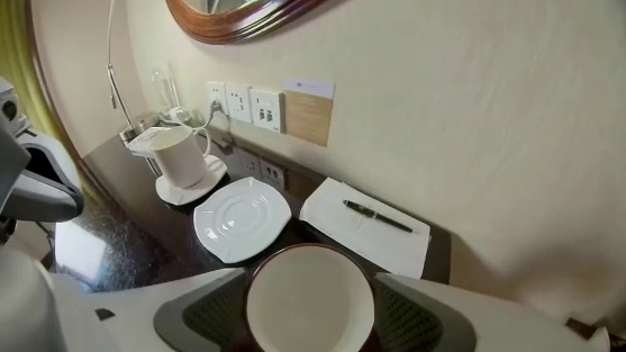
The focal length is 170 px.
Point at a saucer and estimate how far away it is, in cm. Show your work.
Location: (244, 216)
Edge pixels: (207, 248), (276, 190)
Size in pixels = sqrt((276 - 207)^2 + (248 - 190)^2) = 90 px
Real size: about 14.0 cm
Distance = focal length * real size / size in pixels = 170 * 14.0 / 90 = 26.4 cm
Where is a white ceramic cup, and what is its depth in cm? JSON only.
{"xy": [179, 155], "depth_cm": 23.9}
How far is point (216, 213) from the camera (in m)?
0.252
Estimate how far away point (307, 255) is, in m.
0.099
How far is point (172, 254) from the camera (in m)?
0.198
